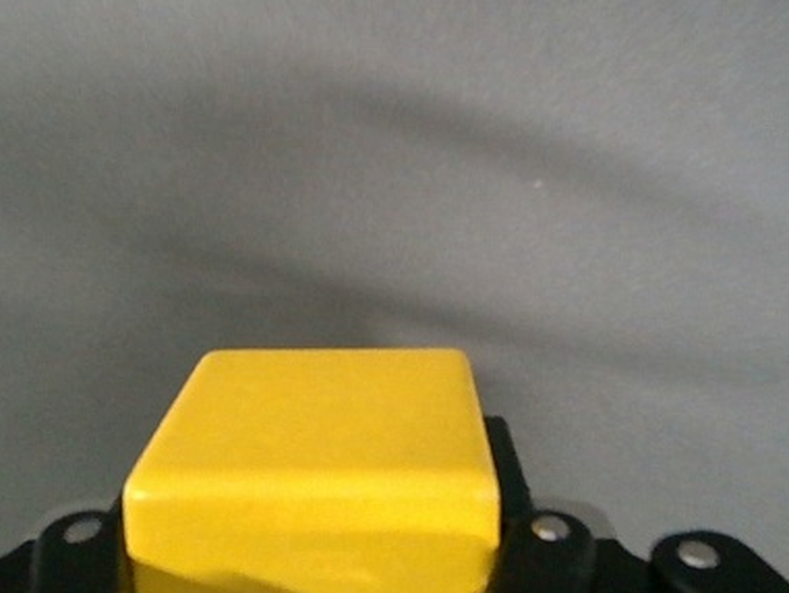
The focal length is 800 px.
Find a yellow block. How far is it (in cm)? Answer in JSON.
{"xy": [313, 494], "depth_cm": 11.1}
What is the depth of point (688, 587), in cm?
10.1
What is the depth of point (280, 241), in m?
0.191
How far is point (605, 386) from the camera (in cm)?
19.2
